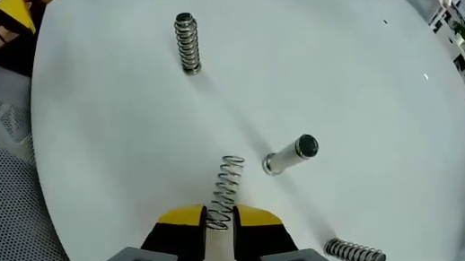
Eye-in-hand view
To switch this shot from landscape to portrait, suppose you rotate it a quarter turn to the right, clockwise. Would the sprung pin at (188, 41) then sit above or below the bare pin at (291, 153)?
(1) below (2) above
(2)
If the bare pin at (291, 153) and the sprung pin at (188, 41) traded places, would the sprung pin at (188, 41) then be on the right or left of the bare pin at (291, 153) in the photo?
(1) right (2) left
(1)
